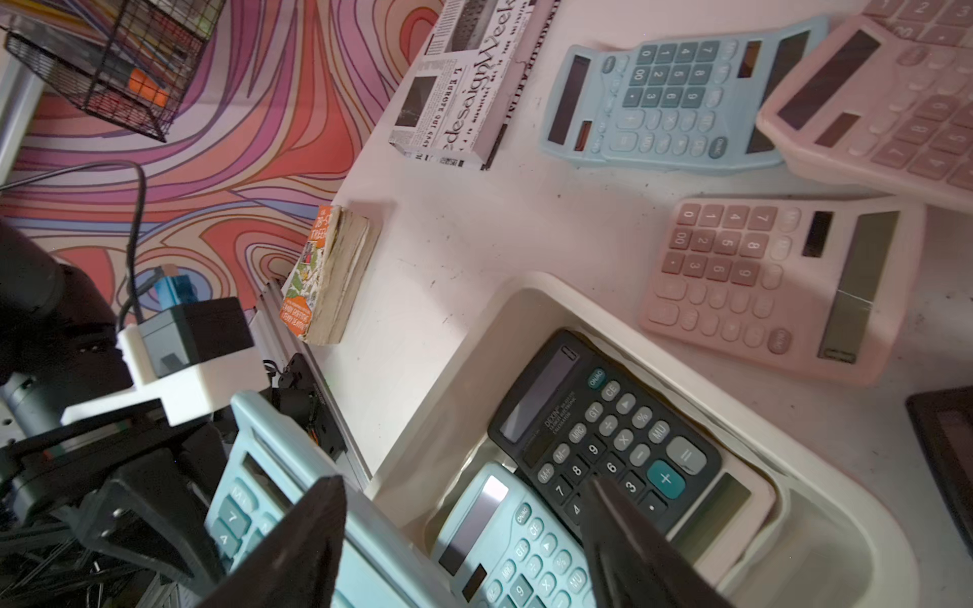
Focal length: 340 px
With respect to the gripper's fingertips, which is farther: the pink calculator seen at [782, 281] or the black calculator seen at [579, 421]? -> pink calculator
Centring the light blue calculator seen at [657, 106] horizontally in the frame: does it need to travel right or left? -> left
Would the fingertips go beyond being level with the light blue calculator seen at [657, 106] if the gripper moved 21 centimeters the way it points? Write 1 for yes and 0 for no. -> 0
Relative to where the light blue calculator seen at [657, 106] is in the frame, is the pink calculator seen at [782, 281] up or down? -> down
